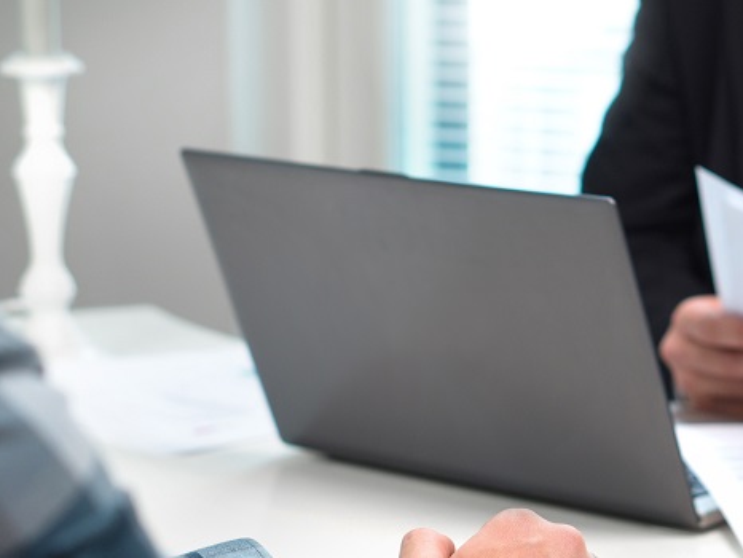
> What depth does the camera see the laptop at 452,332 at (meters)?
It's about 1.333 meters away.
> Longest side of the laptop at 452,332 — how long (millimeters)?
385 millimeters.
